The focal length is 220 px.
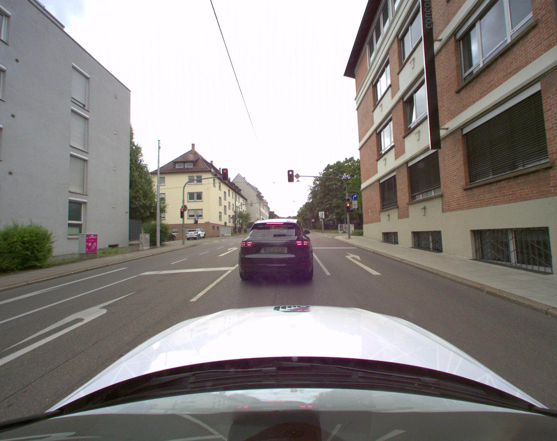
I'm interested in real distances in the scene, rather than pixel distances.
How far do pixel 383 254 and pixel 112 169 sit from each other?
19167 millimetres

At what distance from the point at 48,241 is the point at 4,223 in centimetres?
302

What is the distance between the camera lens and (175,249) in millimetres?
16291

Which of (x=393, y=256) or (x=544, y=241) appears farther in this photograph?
(x=393, y=256)

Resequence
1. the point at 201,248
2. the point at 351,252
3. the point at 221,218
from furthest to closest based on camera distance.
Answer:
the point at 221,218
the point at 201,248
the point at 351,252

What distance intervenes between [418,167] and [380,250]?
4.62m

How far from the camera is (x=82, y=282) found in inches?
279

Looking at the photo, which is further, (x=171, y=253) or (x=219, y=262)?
(x=171, y=253)

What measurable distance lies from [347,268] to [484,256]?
4.78 meters

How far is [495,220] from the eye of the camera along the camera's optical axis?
666cm

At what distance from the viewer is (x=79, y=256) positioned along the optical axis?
11439mm

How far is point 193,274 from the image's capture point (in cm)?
728

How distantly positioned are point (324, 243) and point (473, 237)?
31.3 feet

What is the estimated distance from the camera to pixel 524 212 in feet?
19.0

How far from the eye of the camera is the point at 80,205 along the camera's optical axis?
14.7 metres

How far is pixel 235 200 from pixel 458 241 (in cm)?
5141

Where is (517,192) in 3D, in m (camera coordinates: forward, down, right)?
(6.01, -0.77, 6.79)

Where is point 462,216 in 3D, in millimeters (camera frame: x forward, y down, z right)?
(7972, -163, 6874)

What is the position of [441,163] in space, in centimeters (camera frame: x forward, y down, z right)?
(911, -238, 691)

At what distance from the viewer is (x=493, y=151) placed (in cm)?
684

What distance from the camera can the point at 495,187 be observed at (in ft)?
21.9

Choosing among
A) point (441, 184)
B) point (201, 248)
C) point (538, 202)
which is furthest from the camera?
point (201, 248)

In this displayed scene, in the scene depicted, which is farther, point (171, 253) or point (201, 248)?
point (201, 248)
